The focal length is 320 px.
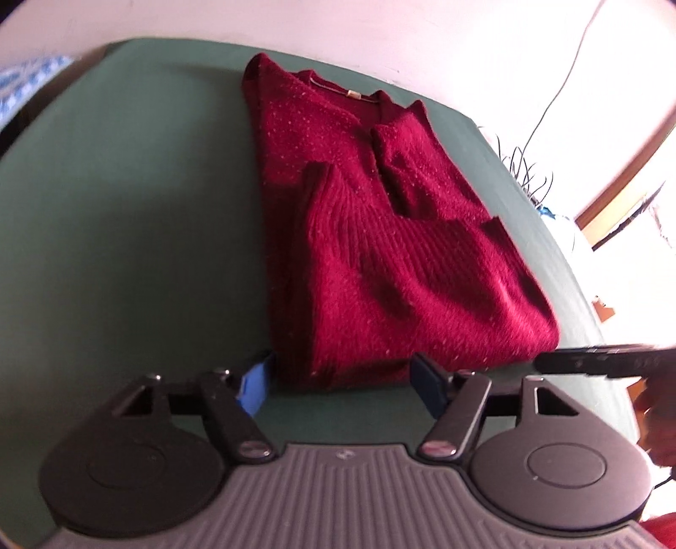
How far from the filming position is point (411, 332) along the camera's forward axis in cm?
17.4

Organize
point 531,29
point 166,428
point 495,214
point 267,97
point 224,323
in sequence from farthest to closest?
point 531,29, point 495,214, point 267,97, point 224,323, point 166,428

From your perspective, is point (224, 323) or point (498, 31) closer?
point (224, 323)

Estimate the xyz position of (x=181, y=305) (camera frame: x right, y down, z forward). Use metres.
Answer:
(-0.099, 0.020, 0.168)

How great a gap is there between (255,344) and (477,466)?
5.75 inches

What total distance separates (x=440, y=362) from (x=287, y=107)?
0.286m

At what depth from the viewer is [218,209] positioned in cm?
22.1

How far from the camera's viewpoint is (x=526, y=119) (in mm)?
686

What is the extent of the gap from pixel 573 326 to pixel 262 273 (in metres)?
0.388

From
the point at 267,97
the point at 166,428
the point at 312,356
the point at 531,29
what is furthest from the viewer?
the point at 531,29

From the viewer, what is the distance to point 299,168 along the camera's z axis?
242 millimetres

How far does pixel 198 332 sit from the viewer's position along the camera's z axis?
16.4 cm

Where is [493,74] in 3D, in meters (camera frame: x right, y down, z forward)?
(0.337, -0.465, 0.586)

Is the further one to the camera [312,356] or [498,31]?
[498,31]

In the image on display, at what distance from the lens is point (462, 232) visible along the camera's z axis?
0.819ft

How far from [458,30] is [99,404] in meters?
0.785

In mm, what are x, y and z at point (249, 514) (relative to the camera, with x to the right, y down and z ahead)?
(-17, 42, 41)

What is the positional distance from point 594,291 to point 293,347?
103.8 centimetres

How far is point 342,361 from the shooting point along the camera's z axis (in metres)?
0.149

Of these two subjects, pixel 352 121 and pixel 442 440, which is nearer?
pixel 442 440

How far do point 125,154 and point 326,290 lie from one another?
0.222 meters

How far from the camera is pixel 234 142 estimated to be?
10.87 inches

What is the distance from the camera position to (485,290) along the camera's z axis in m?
0.216
